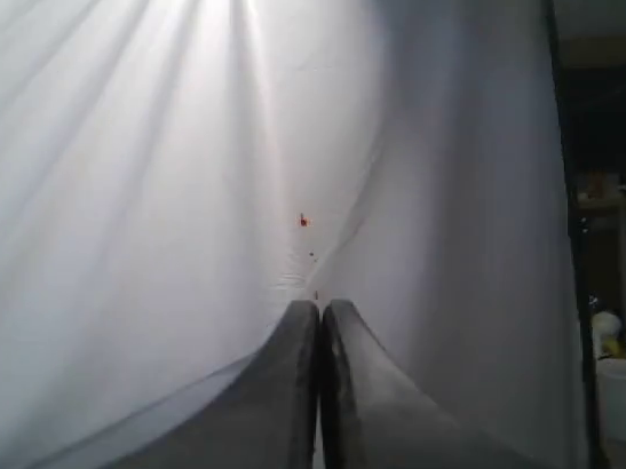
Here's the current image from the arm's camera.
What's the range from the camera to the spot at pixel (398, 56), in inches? Approximately 41.1 in.
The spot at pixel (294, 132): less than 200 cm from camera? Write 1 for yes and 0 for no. 1
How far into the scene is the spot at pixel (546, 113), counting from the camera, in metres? 1.065 m.
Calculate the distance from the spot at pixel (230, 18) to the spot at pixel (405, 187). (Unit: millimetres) Straight line: 441 mm.
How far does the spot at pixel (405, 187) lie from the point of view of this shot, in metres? The spot at pixel (405, 187) sits about 1.063 m away.
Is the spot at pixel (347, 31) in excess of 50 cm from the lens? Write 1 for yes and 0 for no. 1
